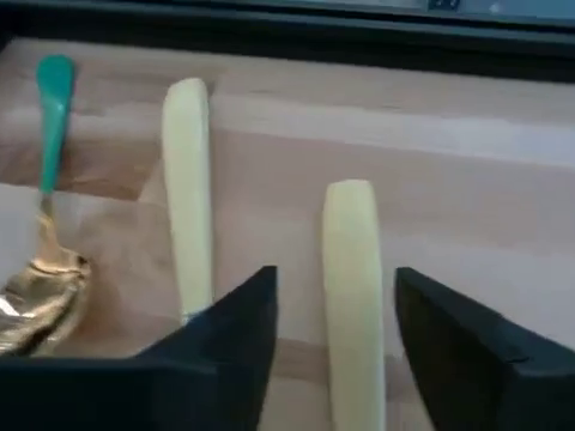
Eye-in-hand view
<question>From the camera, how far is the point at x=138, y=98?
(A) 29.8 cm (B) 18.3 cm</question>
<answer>(B)</answer>
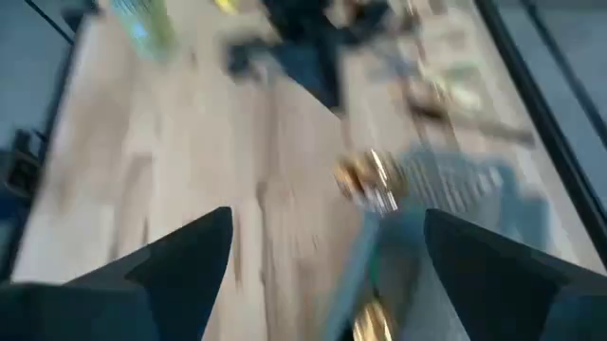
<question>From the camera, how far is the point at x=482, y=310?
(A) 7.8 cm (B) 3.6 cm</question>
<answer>(A)</answer>
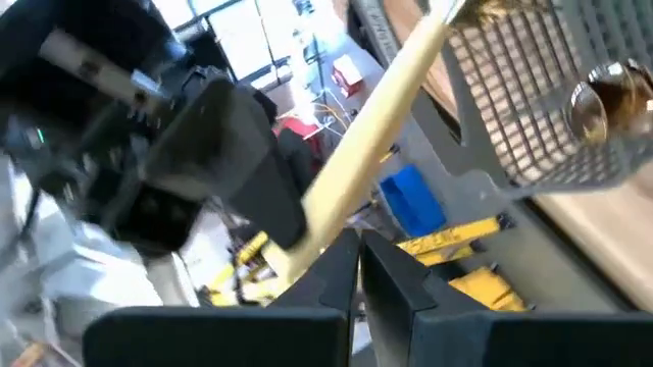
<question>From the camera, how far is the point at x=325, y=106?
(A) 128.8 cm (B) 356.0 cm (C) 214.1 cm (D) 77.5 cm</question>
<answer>(B)</answer>
